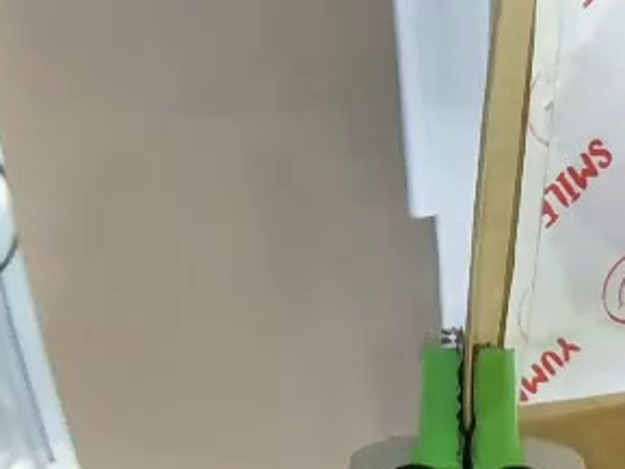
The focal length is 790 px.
Estimate the real-world distance between pixel <271, 126> and pixel <98, 230>.
1. 8.2 centimeters
2. 33.8 centimeters
3. 13.2 centimeters
4. 21.1 centimeters
3
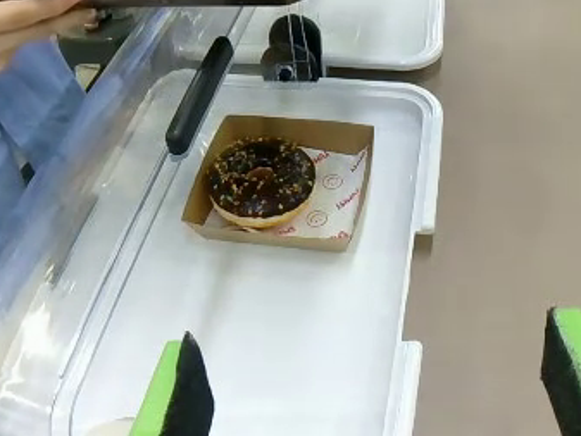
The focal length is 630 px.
Estimate the real-world distance between pixel <493, 81> and the glossy white plastic tray @ <285, 336>.
1. 41.4 centimeters
2. 89.3 centimeters
3. 192.5 centimeters
1
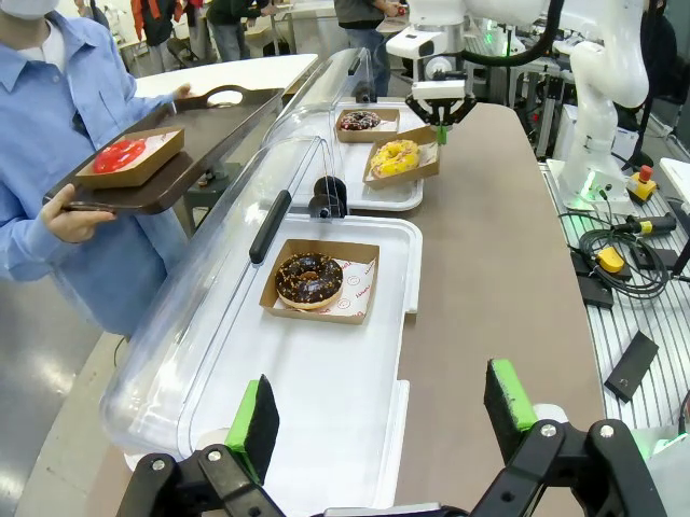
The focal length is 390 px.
Estimate the real-world distance between the dark sprinkled donut @ <359, 120> and pixel <292, 254>.
1. 86.5 centimeters
2. 22.0 centimeters
3. 11.1 centimeters
4. 43.6 centimeters
4
